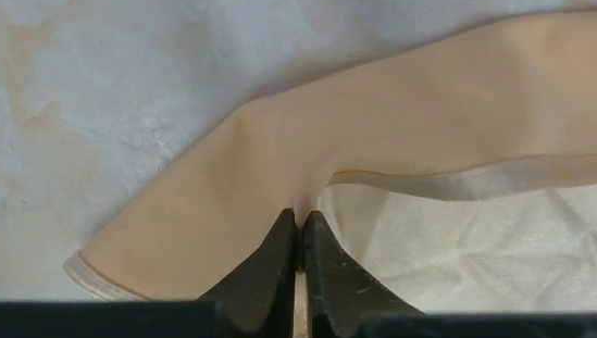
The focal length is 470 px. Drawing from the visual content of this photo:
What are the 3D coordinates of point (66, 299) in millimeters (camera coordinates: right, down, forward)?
(-94, 53, 191)

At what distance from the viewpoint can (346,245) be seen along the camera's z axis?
0.569 ft

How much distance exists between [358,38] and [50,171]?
12.1 cm

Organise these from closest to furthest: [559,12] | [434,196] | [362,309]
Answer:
[362,309] < [559,12] < [434,196]

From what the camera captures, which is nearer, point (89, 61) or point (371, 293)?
point (371, 293)

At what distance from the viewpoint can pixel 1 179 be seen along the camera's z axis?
17.5cm

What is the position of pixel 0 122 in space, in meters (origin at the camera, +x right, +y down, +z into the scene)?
(-0.107, -0.017, 0.168)

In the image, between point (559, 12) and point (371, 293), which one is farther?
point (559, 12)

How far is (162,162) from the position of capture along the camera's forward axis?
6.63 inches

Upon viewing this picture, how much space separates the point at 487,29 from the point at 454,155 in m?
0.042

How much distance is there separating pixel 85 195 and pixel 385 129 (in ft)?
0.368

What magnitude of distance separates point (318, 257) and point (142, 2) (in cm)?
10.3

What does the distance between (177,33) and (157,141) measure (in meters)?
0.039

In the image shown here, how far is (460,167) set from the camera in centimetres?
16.0

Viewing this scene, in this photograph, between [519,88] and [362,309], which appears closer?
[362,309]

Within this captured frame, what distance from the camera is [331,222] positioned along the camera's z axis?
0.560 feet

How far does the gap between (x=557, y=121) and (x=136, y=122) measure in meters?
0.141

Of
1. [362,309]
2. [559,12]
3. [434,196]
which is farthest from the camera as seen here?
[434,196]

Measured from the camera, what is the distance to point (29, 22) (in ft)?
0.510

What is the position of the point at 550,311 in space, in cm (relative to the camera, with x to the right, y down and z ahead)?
(9.6, 5.4, 17.7)

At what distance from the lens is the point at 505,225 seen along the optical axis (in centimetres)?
16.7

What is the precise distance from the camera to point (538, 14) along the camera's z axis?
0.469ft

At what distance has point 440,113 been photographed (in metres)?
0.154
